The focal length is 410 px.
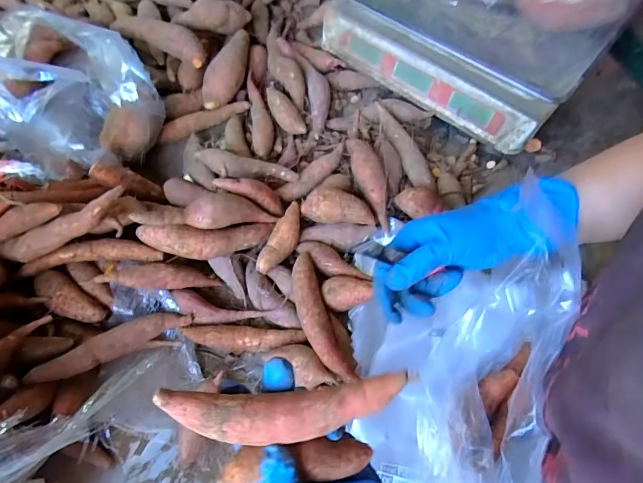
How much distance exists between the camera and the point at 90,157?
458mm

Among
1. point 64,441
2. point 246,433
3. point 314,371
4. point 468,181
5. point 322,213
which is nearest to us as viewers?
point 246,433

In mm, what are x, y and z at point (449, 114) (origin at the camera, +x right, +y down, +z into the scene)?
(168, -168, 567)

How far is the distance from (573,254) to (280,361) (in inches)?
9.78

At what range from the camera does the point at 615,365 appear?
0.223 m

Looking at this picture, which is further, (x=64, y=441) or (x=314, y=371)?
(x=314, y=371)

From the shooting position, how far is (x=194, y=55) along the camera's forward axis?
54.8 centimetres

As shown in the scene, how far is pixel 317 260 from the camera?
472mm

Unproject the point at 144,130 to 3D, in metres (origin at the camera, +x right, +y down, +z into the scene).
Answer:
(-0.226, -0.141, 0.514)

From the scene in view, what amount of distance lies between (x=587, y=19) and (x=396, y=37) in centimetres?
21.8

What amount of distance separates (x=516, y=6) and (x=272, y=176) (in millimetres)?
343

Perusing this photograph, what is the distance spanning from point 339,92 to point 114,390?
490mm

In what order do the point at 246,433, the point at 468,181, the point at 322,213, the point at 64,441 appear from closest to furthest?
the point at 246,433
the point at 64,441
the point at 322,213
the point at 468,181

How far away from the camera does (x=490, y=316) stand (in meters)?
0.392

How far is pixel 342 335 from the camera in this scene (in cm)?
44.2

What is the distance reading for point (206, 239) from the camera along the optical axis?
447mm

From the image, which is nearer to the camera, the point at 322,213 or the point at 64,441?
the point at 64,441

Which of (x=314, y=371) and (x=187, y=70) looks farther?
(x=187, y=70)

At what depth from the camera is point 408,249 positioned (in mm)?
351

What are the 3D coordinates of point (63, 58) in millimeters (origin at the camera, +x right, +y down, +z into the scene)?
(-347, -245, 538)

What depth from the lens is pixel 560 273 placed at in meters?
0.343

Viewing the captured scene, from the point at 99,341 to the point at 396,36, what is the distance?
523mm

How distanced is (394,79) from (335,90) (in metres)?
0.085
